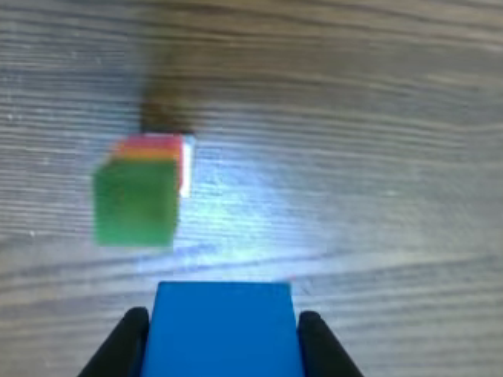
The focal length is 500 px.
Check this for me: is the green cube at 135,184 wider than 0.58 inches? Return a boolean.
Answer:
true
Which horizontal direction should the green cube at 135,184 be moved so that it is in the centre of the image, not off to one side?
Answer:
right
